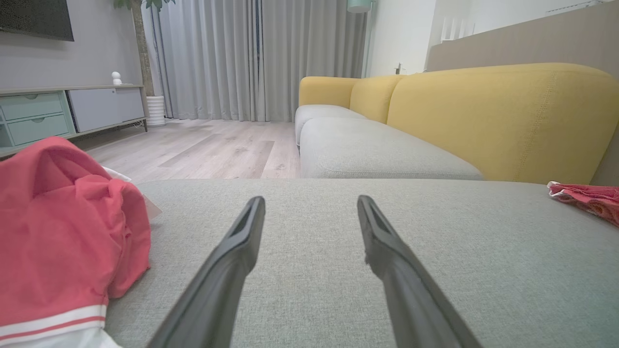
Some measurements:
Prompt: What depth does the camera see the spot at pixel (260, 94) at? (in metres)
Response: 3.572

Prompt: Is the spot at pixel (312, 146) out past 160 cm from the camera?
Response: No

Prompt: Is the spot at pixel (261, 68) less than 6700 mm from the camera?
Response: Yes

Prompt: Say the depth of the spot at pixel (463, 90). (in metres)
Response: 0.931

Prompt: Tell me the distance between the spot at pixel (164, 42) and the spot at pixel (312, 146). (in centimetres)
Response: 355.0

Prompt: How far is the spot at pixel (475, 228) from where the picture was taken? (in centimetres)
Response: 32.7

